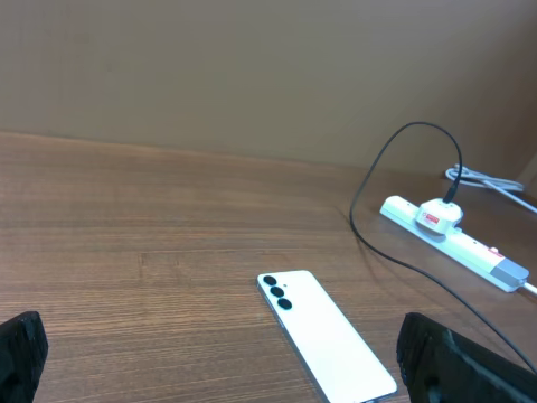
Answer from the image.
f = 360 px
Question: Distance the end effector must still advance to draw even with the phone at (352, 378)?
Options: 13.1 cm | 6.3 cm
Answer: 13.1 cm

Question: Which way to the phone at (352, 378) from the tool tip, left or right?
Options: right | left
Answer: right

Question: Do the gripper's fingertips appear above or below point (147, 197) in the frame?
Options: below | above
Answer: below

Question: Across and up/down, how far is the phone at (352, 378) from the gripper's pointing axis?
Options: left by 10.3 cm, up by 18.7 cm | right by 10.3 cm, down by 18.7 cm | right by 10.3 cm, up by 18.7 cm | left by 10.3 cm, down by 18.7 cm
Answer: right by 10.3 cm, down by 18.7 cm

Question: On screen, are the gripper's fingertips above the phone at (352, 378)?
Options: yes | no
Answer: yes

